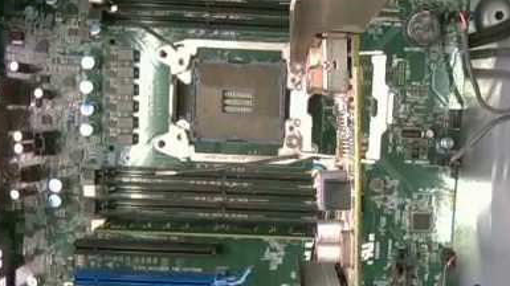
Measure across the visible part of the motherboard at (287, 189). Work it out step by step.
Real span ≈ 28.5 cm
Edge pixels: (8, 184), (454, 193)
Span in pixels = √((454 − 8)² + (193 − 184)²) = 446 px
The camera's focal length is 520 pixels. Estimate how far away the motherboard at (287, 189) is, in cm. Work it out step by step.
Distance = focal length × real span / span in pixels = 520 × 28.5 / 446 = 33.2 cm
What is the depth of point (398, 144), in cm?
33.5
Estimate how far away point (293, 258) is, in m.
0.34
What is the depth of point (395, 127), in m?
0.33
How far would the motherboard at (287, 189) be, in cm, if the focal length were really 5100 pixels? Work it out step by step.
Distance = focal length × real span / span in pixels = 5100 × 28.5 / 446 = 325.9 cm
